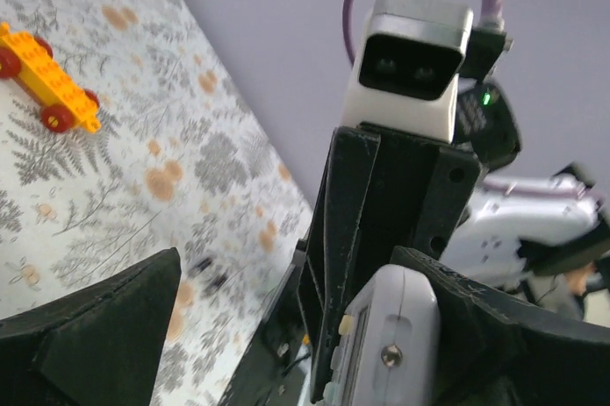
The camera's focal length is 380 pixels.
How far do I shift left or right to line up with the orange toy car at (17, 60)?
25.6 centimetres left

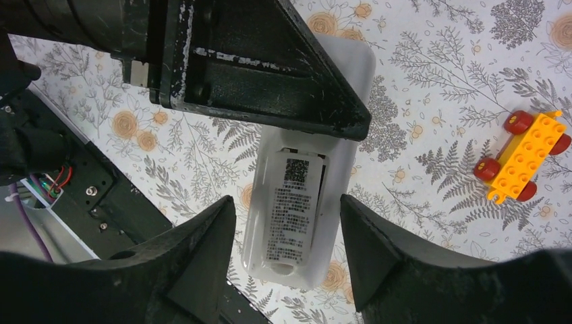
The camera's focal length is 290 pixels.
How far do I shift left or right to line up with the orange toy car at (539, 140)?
28.0 centimetres right

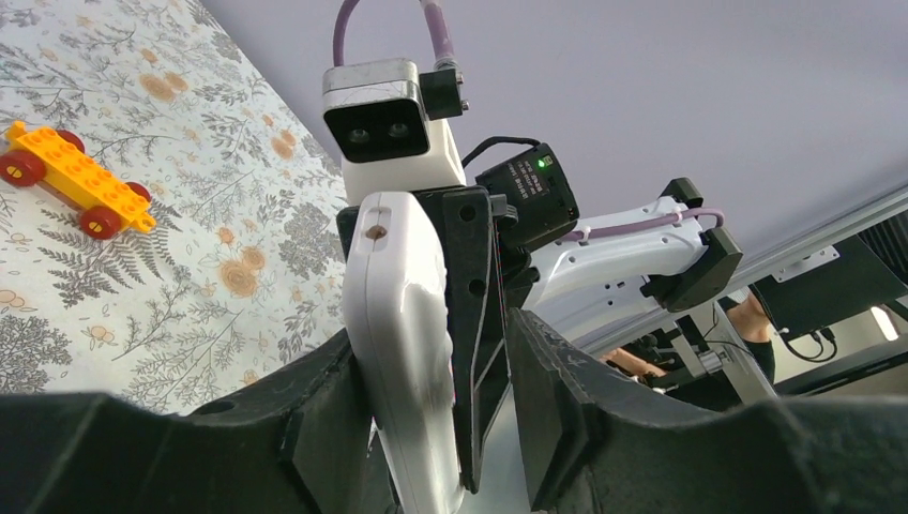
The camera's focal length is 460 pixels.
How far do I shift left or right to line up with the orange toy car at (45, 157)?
32.8 centimetres left

